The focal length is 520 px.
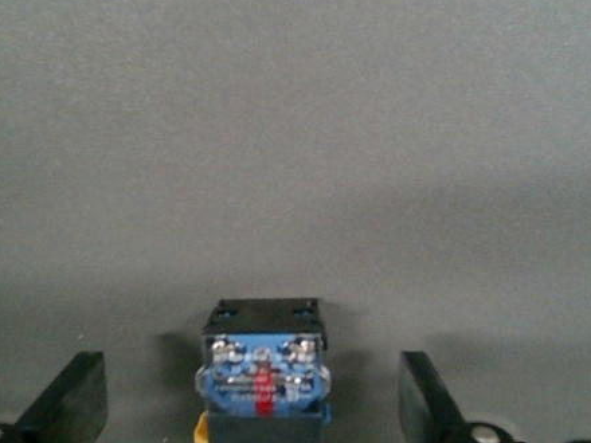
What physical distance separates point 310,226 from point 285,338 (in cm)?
3.7

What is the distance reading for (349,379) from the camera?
0.173 metres

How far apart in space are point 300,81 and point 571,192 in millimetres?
90

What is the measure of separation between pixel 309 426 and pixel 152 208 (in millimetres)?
79

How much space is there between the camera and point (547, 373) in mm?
173

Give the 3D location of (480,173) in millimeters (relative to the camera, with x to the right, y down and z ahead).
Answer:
(57, -15, 161)

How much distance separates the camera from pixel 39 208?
16.3 cm

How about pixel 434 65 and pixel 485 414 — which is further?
pixel 485 414

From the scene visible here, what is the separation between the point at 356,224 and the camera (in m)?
0.164

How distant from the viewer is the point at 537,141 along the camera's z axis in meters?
0.159

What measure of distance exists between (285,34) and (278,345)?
0.090 m

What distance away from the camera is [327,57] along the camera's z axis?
154 millimetres

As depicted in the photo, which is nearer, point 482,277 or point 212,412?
point 212,412

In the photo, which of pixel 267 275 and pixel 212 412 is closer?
pixel 212 412

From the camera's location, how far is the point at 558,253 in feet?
0.542

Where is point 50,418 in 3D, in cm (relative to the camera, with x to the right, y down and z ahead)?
(-5.6, 4.5, 11.8)

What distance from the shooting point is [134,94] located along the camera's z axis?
0.156 meters

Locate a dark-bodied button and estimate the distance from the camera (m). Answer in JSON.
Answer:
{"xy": [262, 380], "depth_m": 0.145}
